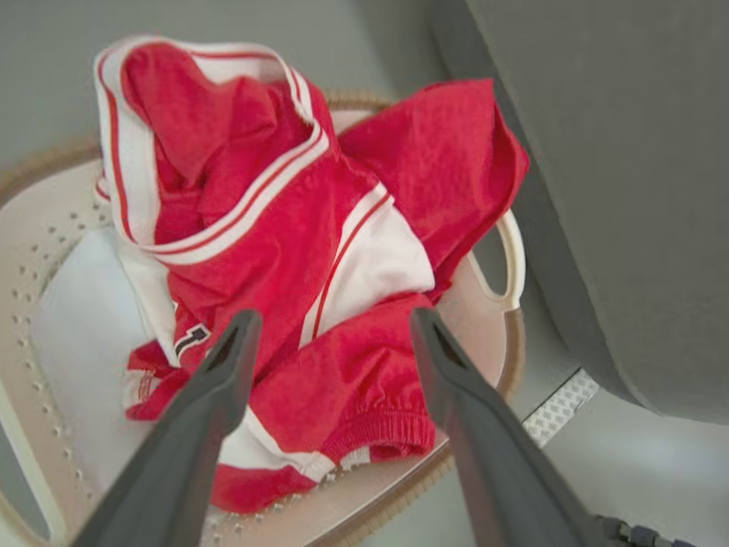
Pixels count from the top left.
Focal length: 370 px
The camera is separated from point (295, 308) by 222 mm.
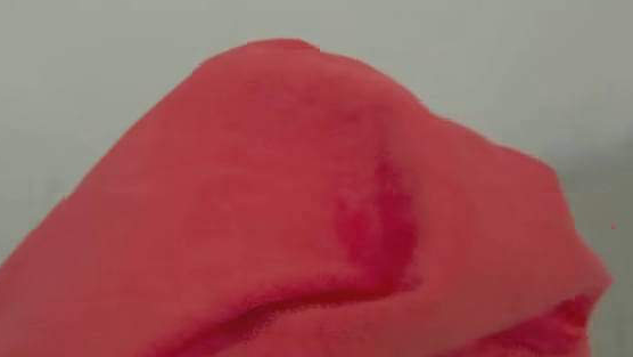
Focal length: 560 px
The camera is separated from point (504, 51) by 465 mm.
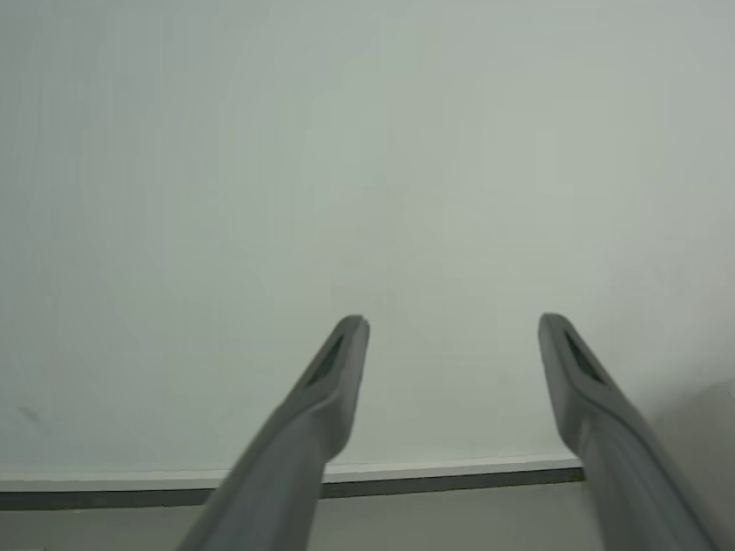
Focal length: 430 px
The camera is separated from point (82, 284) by 539 mm.
